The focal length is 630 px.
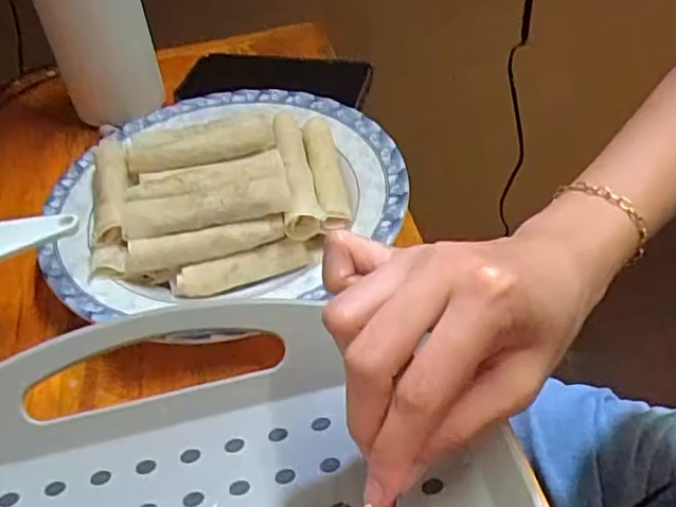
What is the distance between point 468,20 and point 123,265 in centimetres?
49.2

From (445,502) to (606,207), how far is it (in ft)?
0.487

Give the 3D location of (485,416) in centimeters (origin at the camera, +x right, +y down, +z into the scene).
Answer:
(5.2, 5.8, 22.3)

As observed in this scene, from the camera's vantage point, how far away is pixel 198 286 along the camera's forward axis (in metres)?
0.355

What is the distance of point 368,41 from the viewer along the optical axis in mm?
701

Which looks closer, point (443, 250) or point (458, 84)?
point (443, 250)

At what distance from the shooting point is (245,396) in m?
0.309

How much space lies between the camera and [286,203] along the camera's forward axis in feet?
1.170

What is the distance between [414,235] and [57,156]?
0.285 metres

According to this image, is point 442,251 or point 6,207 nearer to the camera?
point 442,251

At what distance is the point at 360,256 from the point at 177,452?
0.136 meters

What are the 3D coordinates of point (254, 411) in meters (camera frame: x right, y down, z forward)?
(-0.040, 0.076, 0.306)

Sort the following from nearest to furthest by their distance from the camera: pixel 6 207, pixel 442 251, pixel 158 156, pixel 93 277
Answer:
pixel 442 251 → pixel 93 277 → pixel 158 156 → pixel 6 207

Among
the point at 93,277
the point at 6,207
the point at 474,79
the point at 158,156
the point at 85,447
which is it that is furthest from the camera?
the point at 474,79

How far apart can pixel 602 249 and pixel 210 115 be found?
11.85 inches

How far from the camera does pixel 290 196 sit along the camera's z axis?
0.359m

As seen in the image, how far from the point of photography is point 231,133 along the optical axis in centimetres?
39.9

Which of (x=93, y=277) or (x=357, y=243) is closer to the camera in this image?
(x=357, y=243)

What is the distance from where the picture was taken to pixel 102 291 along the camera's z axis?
0.347 meters

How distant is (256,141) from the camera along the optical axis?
1.302 ft

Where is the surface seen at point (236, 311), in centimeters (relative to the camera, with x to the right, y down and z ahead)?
(-5.0, 2.8, 30.9)

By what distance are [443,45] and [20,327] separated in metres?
0.545

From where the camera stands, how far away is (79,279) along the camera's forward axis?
0.352 metres
